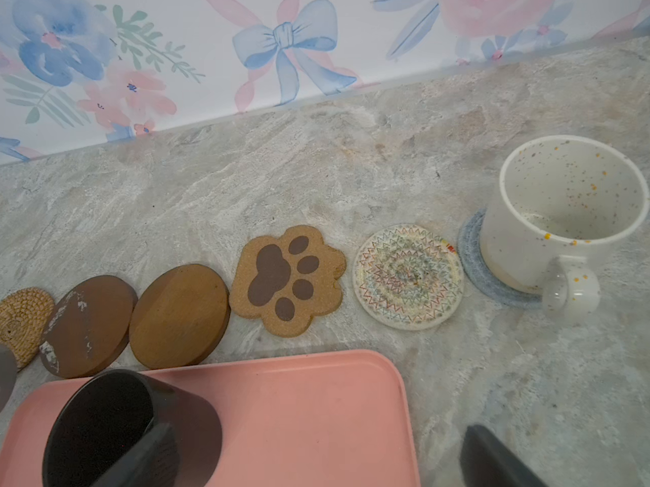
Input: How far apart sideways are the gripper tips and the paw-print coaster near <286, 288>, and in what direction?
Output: Roughly 3.0 cm left for the paw-print coaster near <286, 288>.
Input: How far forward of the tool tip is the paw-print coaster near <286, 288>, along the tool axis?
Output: 23.3 cm ahead.
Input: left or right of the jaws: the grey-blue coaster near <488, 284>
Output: From what I can see, right.
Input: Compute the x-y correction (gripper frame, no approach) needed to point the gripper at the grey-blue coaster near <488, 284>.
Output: The in-plane displacement from the gripper axis to the grey-blue coaster near <488, 284> amounts to 15.8 cm right and 7.9 cm down.
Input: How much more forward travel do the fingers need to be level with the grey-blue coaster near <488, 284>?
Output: 20.0 cm forward.
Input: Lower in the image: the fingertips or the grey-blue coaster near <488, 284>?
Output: The fingertips are lower in the image.
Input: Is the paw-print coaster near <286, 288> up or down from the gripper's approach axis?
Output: In gripper coordinates, pointing straight at the paw-print coaster near <286, 288> requires the gripper to move down.
